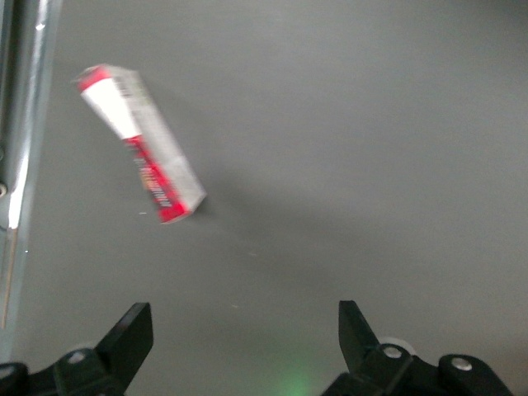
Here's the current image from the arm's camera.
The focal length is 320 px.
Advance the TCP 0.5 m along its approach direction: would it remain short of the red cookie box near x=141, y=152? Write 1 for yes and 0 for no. 0
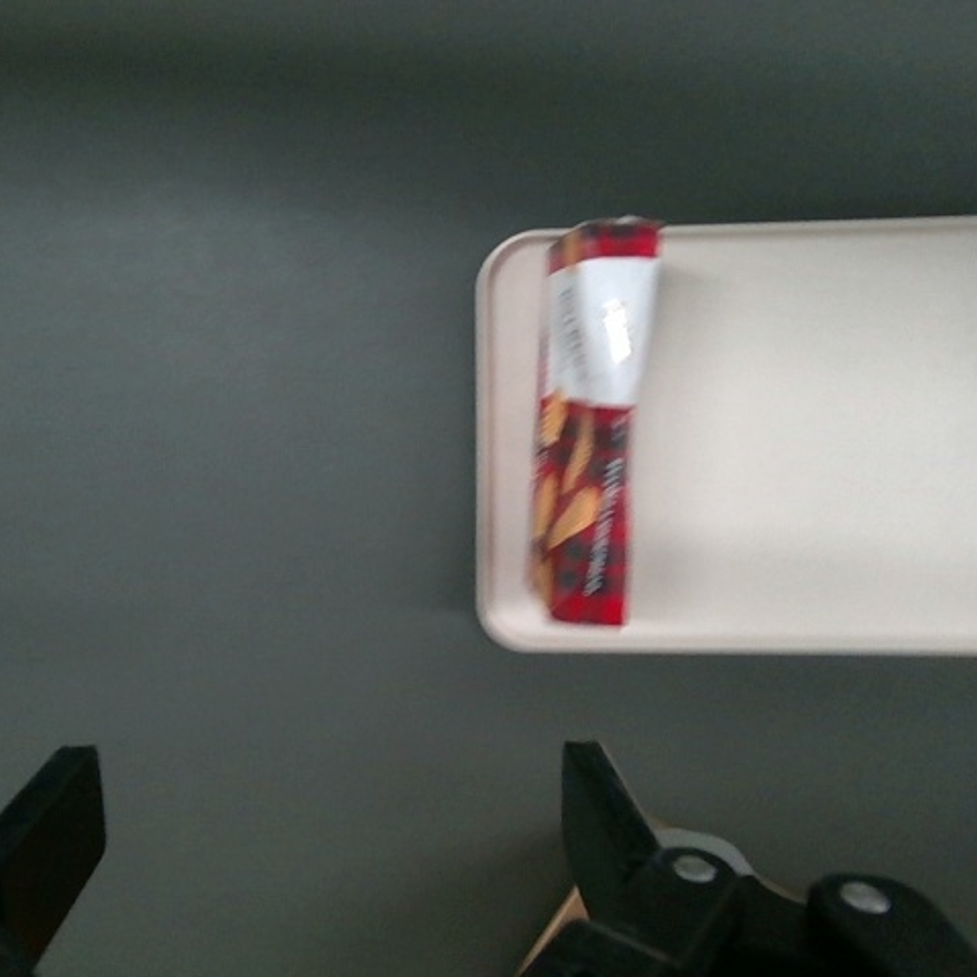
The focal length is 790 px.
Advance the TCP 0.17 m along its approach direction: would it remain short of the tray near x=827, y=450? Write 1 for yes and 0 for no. 1
